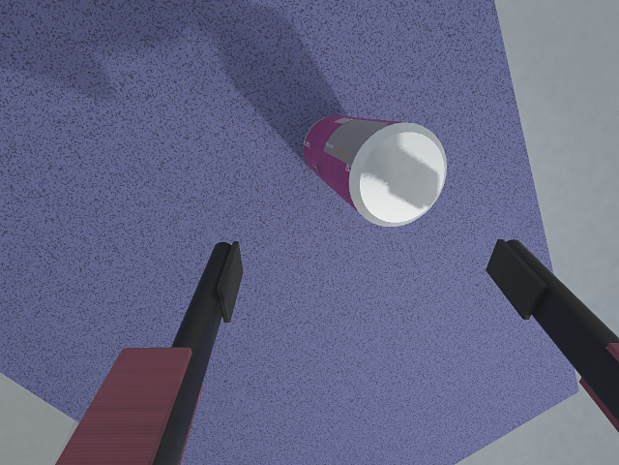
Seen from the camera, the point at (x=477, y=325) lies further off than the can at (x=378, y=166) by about 25 centimeters.
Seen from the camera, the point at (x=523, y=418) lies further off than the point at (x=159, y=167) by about 25 centimeters.
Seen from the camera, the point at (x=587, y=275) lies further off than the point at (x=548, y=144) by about 37 centimeters.
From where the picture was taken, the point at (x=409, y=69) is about 26 centimeters away.
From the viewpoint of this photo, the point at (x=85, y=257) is 27 centimeters away.
